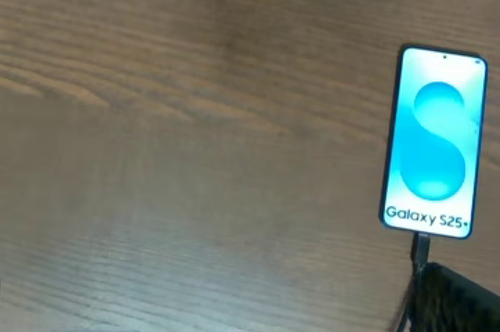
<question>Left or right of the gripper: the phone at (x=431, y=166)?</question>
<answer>right</answer>
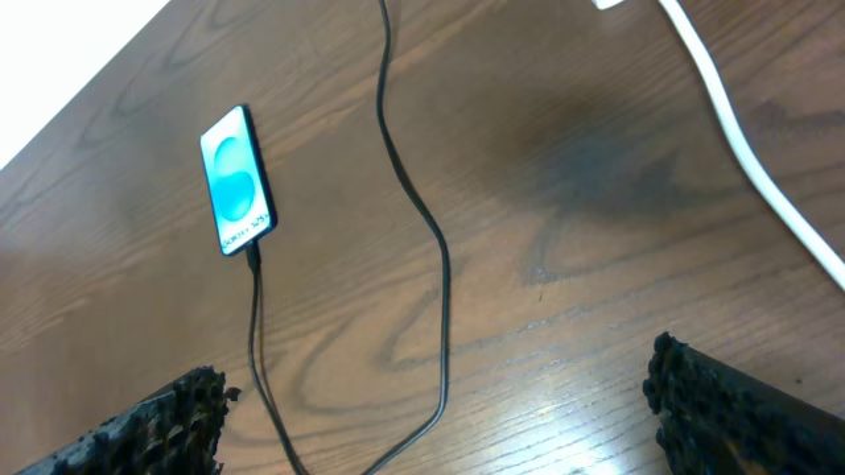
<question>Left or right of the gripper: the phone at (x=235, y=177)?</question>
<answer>left</answer>
